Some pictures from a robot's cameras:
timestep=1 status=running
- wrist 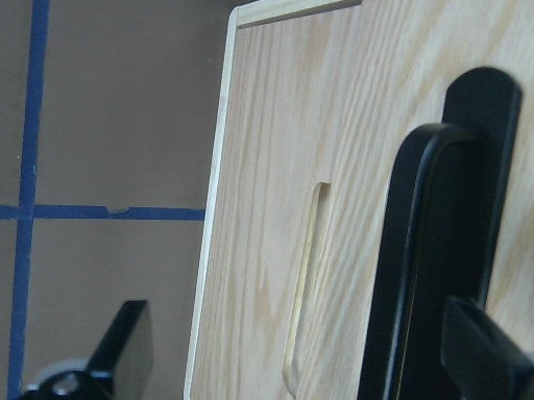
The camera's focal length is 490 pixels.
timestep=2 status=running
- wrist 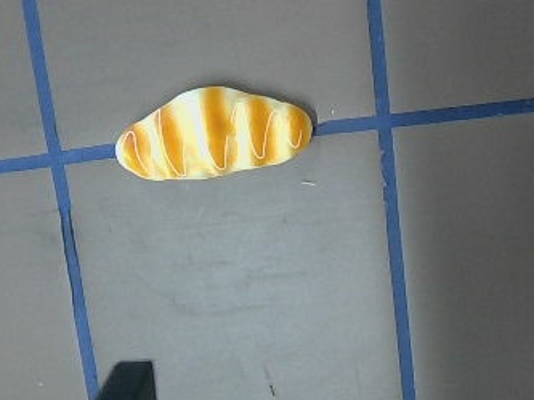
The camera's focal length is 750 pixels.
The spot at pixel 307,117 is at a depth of 502 millimetres.
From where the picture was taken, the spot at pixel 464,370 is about 533 millimetres away.
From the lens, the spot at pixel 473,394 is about 536 millimetres away.
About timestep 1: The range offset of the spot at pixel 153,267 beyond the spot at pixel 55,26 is 68 millimetres.
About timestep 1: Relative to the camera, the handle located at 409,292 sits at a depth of 155 millimetres.
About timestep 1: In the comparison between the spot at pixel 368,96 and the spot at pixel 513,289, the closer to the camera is the spot at pixel 513,289.
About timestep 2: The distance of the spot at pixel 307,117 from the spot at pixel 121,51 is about 136 millimetres.
